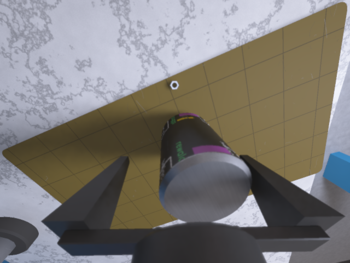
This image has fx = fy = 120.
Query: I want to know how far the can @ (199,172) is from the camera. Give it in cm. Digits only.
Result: 8.3
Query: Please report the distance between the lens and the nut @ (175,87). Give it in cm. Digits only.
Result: 15.9
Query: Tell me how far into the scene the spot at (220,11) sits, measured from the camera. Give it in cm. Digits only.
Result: 13.8
